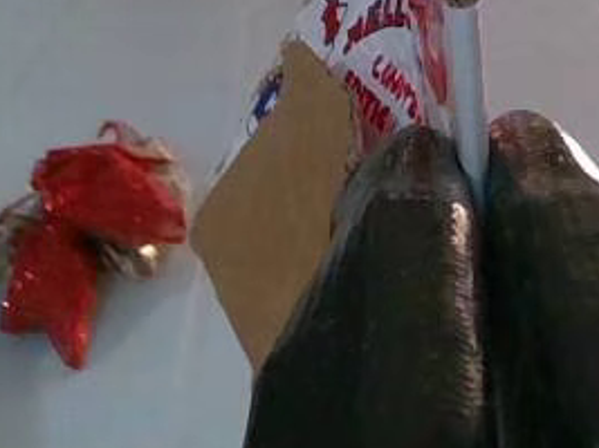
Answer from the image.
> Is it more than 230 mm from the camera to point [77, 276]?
Yep.
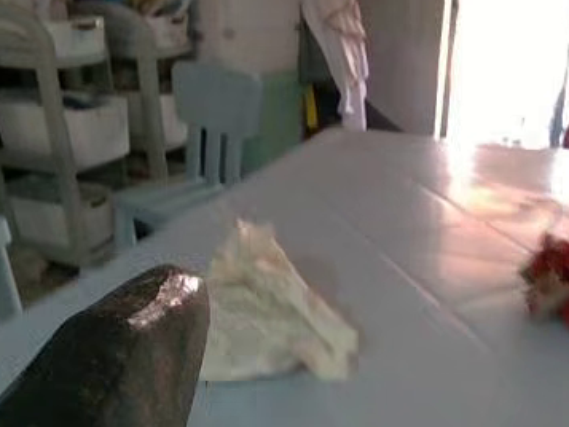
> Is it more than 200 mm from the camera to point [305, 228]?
Yep.
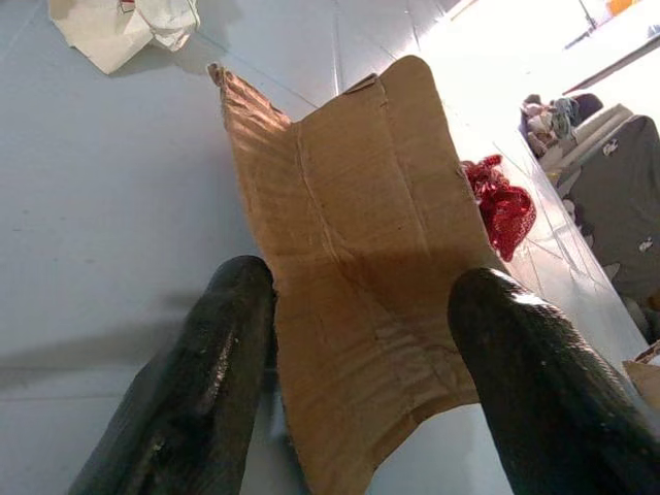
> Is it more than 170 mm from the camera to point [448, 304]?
Nope.
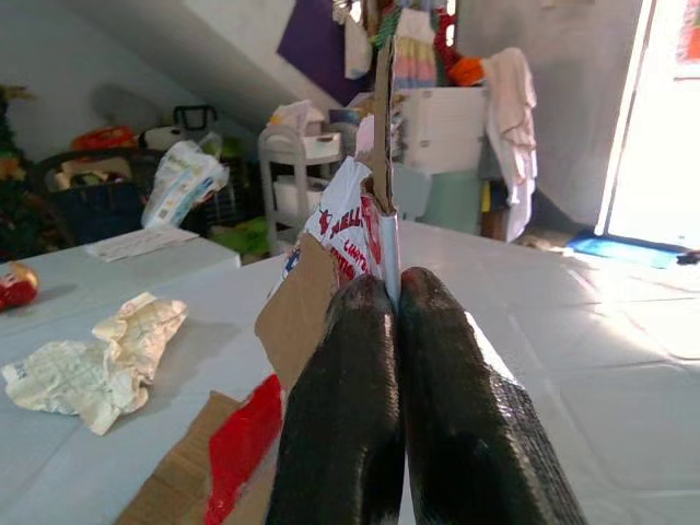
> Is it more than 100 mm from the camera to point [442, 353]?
Nope.
